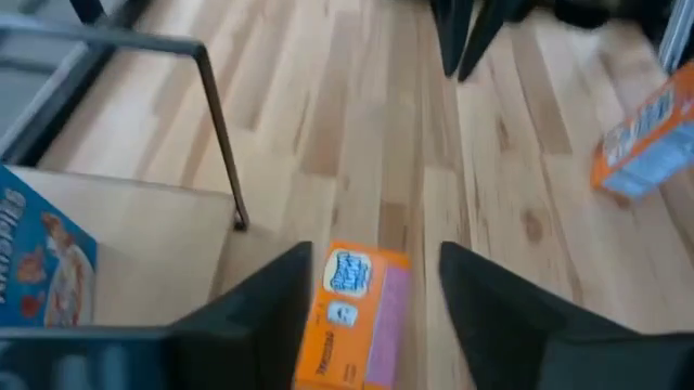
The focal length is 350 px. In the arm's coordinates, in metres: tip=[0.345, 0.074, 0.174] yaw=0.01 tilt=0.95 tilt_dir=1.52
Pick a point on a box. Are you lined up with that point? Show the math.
Box: at (352, 314)
Going straight down, the gripper lands at: (362, 316)
Error right in the image ≈ -0.004 m
Error up in the image ≈ 0.000 m
Image right, in the arm's axes = (cos(yaw), sin(yaw)) = (cos(0.01), sin(0.01)) = (1.000, 0.010)
Image up, in the arm's axes = (-sin(yaw), cos(yaw)) = (-0.010, 1.000)
Move = error right × image right + error up × image up = -0.004 × (1.000, 0.010) + 0.000 × (-0.010, 1.000) = (-0.004, 0.000) m
Goal = tip + move = (0.345, 0.074) + (-0.004, 0.000) = (0.341, 0.074) m
Distance to move = √((-0.004)² + 0.000²) = 0.004 m
Lined up (within 0.02 m)? 0.004 < 0.02, so yes
